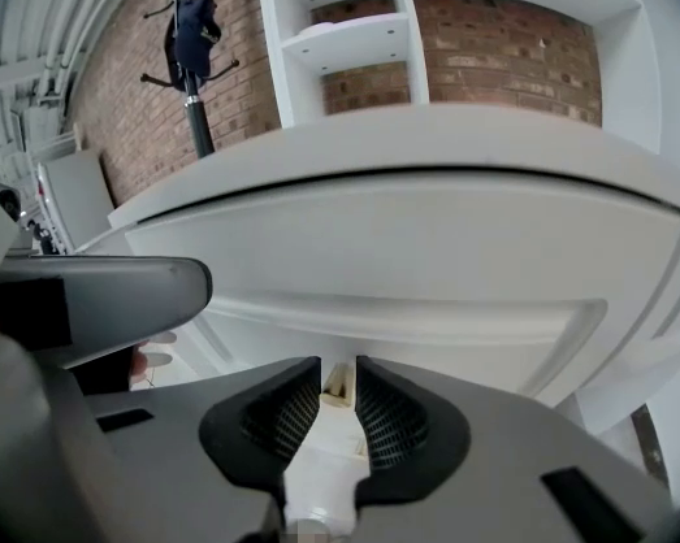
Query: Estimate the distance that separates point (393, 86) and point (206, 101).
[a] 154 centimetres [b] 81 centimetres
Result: [b]
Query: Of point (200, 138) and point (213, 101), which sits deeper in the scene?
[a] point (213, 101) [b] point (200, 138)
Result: [a]
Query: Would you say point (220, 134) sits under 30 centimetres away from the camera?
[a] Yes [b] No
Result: [b]
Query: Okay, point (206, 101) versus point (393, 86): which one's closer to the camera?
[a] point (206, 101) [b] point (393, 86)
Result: [b]
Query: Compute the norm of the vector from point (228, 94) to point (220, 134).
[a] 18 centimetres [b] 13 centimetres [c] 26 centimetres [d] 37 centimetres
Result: [a]
